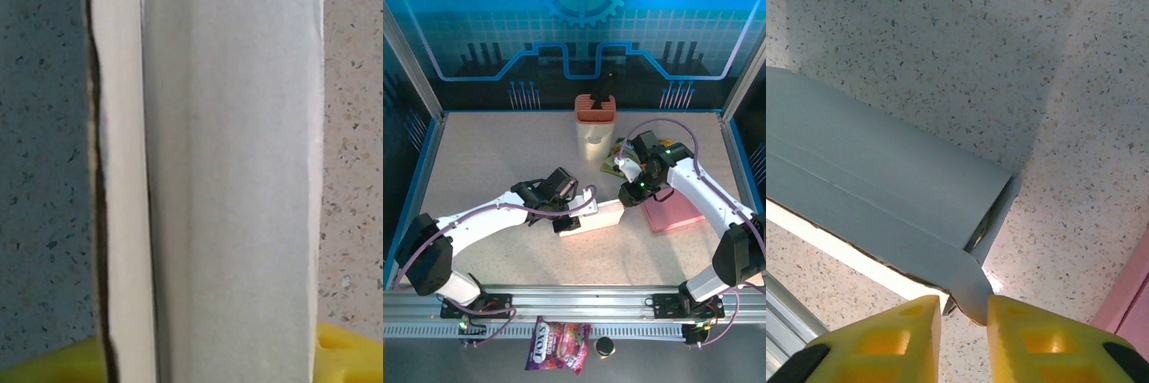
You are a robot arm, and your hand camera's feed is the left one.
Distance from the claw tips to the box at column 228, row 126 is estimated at 2 inches.
